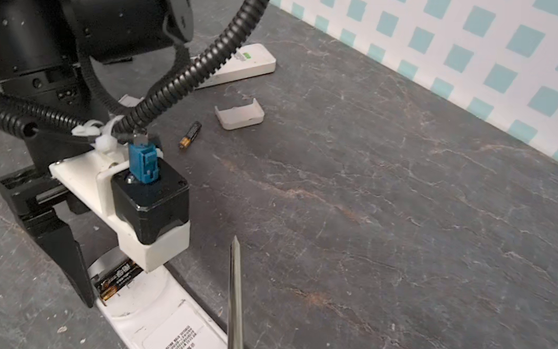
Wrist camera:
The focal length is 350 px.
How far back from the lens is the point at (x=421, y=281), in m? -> Close to 0.335 m.
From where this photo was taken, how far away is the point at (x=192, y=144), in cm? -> Looks like 40.4 cm.
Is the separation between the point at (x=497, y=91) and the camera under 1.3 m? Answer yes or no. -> Yes
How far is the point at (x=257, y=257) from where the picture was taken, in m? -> It's 0.319 m away.
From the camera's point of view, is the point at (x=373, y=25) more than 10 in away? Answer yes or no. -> Yes
